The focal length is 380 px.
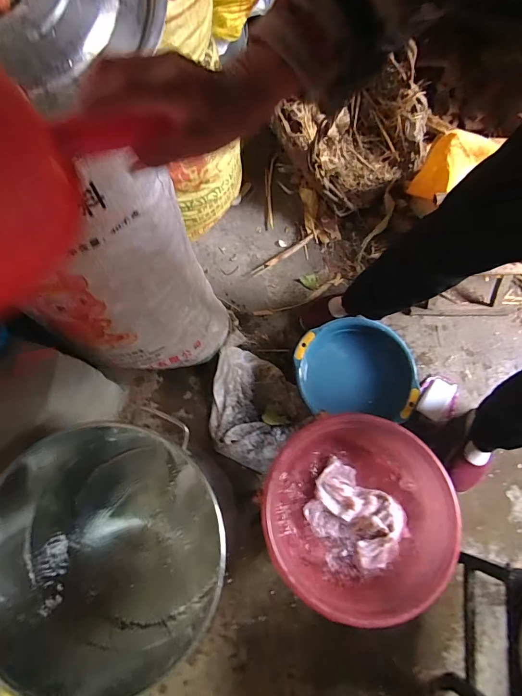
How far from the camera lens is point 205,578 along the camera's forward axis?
2.681 ft

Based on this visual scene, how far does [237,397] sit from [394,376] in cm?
45.9

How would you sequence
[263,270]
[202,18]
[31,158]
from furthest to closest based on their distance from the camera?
[263,270] → [202,18] → [31,158]

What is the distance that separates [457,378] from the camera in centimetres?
110.2

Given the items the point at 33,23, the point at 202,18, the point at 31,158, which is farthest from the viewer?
the point at 202,18

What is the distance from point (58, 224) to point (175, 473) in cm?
63.9

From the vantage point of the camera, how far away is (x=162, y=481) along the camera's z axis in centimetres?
82.0

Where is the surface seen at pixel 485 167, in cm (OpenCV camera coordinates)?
(38.4, -30.7, 65.5)

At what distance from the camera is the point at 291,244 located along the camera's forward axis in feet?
4.002

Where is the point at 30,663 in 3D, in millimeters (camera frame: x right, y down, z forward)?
(-426, 581, 708)

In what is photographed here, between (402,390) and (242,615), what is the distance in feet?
2.356

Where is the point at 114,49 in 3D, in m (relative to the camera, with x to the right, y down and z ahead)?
(-0.172, -0.349, 0.448)

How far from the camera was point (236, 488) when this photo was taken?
1000 mm

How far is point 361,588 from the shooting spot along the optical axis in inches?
27.15

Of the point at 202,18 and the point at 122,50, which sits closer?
the point at 122,50

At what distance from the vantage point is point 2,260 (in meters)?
0.250

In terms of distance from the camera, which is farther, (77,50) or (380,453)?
(380,453)

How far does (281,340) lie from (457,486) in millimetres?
614

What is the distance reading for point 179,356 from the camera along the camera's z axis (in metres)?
0.993

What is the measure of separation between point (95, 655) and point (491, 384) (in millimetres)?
1151

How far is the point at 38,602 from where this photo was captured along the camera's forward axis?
758 mm

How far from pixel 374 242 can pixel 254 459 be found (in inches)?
29.98

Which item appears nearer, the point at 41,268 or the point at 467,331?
the point at 41,268
